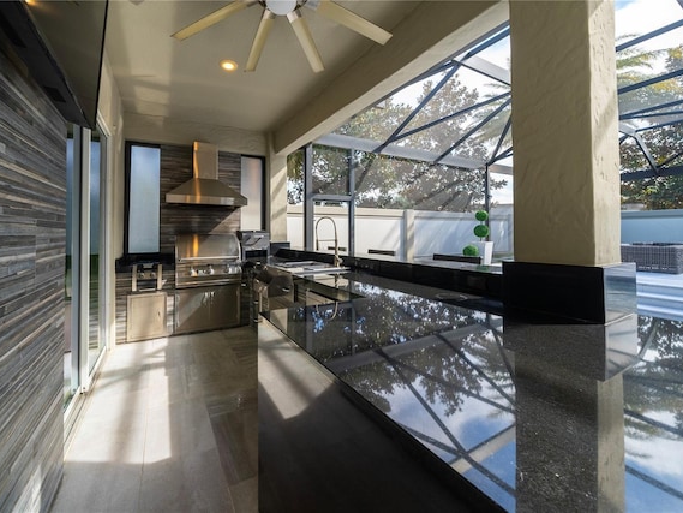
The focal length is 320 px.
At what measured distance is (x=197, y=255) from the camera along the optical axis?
412cm

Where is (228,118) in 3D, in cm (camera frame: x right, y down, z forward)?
(-149, -182, 418)

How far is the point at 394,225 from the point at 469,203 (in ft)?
6.25

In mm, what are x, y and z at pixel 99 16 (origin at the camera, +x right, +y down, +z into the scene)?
(-769, -761, 995)

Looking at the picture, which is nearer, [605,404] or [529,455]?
[529,455]

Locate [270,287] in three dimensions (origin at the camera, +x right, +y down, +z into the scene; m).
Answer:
(-0.68, 0.30, 3.02)

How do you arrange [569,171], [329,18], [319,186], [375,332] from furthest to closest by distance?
[319,186] > [329,18] > [569,171] > [375,332]

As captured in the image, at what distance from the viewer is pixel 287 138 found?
426 cm

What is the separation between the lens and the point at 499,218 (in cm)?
613

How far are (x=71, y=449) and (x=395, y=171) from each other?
4701 mm

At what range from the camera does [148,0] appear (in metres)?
2.08

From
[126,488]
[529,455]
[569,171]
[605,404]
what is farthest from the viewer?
[126,488]

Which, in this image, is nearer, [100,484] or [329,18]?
[100,484]

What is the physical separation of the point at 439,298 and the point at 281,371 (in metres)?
0.91

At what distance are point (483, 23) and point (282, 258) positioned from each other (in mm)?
3229

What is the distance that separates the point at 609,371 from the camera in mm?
745

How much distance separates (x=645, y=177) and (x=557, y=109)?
198 centimetres

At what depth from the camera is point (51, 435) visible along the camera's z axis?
140 centimetres

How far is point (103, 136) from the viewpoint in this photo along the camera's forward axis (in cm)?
302

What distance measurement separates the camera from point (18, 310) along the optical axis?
3.45 ft

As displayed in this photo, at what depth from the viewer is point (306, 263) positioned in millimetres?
3346

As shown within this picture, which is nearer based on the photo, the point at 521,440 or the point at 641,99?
the point at 521,440

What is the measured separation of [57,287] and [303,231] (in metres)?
3.57
